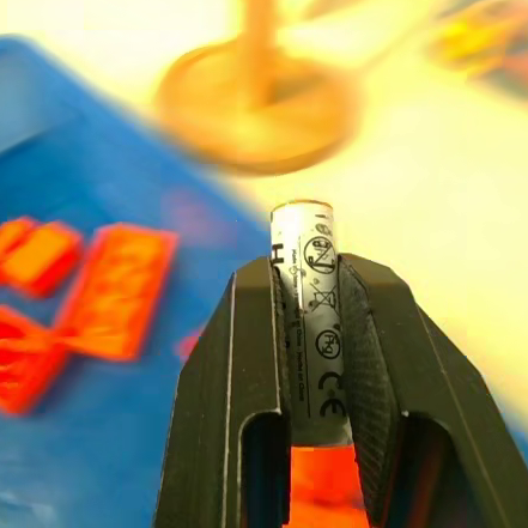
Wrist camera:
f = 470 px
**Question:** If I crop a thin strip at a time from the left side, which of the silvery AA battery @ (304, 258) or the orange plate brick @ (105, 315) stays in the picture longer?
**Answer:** the silvery AA battery

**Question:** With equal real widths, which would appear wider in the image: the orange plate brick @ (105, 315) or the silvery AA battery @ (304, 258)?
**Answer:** the silvery AA battery

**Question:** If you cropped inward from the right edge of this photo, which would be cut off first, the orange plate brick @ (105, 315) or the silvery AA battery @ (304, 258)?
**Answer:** the silvery AA battery

